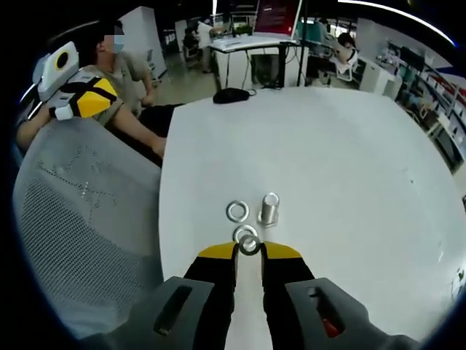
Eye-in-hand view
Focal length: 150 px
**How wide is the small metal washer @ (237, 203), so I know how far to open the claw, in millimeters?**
34

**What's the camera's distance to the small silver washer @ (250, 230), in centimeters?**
21.2

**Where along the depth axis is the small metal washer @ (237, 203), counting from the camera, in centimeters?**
23.9

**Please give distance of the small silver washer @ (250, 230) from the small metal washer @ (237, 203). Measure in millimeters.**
48

